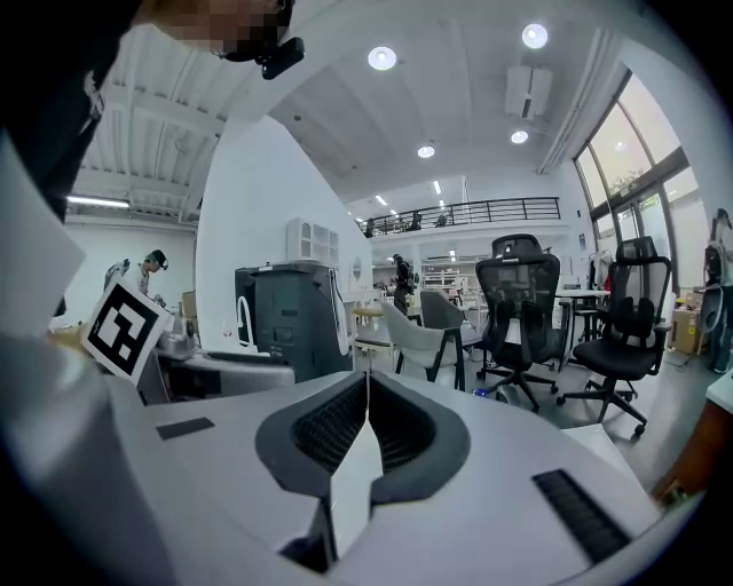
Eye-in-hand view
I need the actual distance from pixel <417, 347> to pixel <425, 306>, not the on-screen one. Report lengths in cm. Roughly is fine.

The Euclidean distance from pixel <417, 347> to pixel <425, 306> measures 54 cm.

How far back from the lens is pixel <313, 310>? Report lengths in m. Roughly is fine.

In camera coordinates, pixel <313, 310> has a depth of 1.13 m.

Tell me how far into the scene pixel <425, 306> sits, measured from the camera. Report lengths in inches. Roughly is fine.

In this image, the depth of pixel <425, 306> is roughly 53 in.

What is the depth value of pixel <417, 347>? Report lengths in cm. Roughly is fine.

The z-distance from the camera to pixel <417, 347> is 87 cm.

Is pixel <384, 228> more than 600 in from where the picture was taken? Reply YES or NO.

NO

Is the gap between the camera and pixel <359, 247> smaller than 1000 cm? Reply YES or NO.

YES

